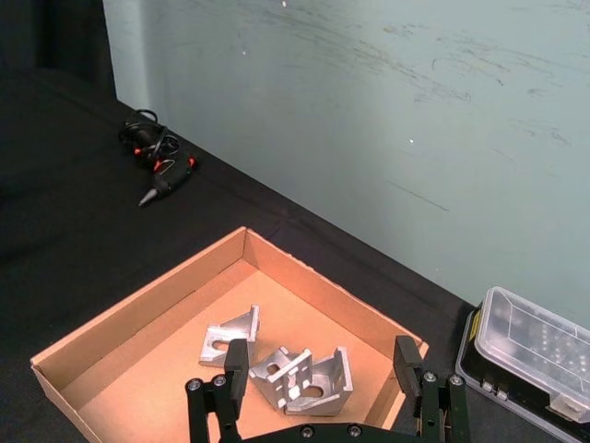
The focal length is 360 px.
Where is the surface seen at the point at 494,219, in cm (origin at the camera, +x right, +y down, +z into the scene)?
(33.3, -0.5, 60.1)

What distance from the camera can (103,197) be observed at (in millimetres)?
412

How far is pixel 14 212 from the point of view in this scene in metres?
0.37

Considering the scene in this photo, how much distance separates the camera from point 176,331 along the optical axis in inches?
11.81

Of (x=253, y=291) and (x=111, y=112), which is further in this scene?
(x=111, y=112)

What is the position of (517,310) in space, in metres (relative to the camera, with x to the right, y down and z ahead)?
(0.207, 0.082, 0.333)

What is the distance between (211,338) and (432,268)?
539 millimetres

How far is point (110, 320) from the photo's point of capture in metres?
0.26

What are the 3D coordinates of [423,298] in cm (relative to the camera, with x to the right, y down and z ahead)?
(14.0, 8.2, 39.2)

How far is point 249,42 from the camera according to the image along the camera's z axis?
74.1cm

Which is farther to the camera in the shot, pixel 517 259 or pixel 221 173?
pixel 517 259

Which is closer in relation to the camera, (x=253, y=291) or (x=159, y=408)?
(x=159, y=408)

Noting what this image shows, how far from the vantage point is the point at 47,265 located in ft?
1.07

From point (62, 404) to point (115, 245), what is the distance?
0.558 feet

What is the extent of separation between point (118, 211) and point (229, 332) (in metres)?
0.20

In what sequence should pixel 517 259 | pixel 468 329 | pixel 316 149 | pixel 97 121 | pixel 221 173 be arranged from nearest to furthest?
pixel 468 329 < pixel 221 173 < pixel 97 121 < pixel 517 259 < pixel 316 149

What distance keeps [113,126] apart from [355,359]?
1.531 ft

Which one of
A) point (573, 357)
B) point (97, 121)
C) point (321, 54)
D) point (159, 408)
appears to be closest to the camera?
point (159, 408)

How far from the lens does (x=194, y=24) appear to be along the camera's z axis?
2.638ft

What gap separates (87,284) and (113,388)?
10.5 centimetres

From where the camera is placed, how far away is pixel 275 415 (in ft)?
0.86

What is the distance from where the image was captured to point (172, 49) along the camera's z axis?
2.871 feet

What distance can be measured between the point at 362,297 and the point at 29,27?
3.161ft
